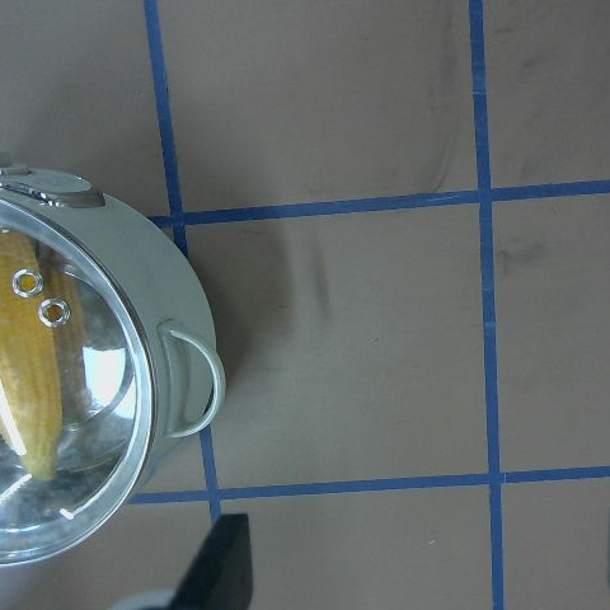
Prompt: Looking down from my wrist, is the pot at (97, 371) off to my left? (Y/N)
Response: Y

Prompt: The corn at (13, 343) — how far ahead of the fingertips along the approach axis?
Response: The forward offset of the corn at (13, 343) from the gripper's fingertips along the gripper's pointing direction is 23.8 cm.

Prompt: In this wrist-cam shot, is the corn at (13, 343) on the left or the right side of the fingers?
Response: To reach the corn at (13, 343), the hand has to go left.

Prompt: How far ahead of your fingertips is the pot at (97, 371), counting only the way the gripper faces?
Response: The remaining forward travel before the fingers are even with the pot at (97, 371) is 24.1 cm.

